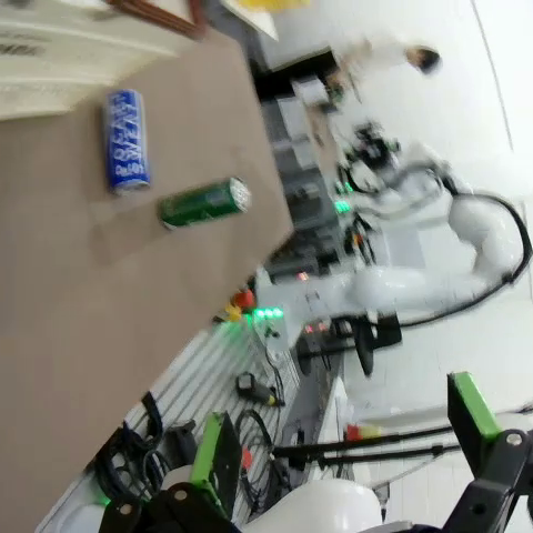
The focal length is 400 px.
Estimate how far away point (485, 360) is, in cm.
369.1
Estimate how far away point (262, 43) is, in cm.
396.7
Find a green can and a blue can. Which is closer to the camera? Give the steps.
Green can: at (211, 202), depth ≈ 52.8 cm
Blue can: at (127, 161), depth ≈ 44.1 cm
Compare the depths: 44.1 < 52.8
Closer to the camera: blue can
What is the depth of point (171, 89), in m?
0.63
